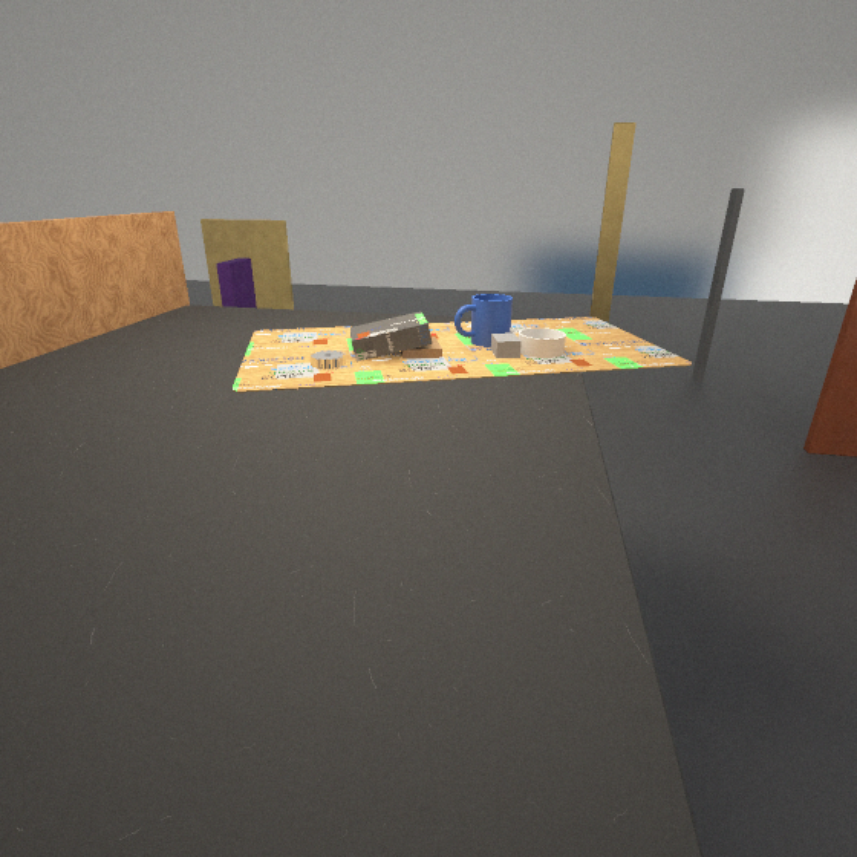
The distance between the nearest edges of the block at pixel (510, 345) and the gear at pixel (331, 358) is 229 mm.
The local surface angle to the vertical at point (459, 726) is 90 deg.
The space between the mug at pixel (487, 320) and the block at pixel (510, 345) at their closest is 11 mm.
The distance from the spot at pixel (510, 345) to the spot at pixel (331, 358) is 270 mm.
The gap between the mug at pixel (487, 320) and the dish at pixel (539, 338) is 24 mm.
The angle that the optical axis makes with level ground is 24 deg.
